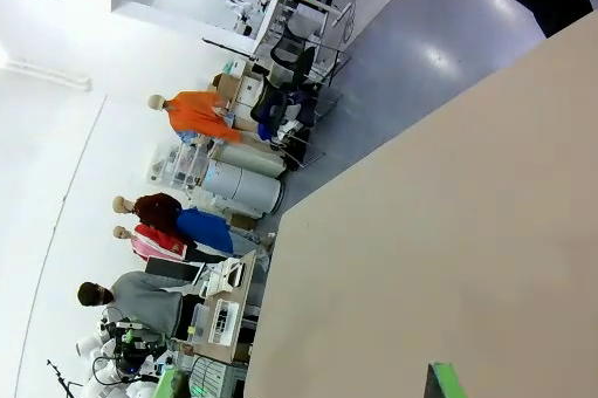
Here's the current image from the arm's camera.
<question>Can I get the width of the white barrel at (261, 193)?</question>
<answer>32.0cm.</answer>
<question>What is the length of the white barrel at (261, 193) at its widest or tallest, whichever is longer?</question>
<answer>79.8cm.</answer>
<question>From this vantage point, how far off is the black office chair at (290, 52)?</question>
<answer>391.1cm.</answer>
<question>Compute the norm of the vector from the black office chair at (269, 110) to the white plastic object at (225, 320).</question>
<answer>230.6cm.</answer>
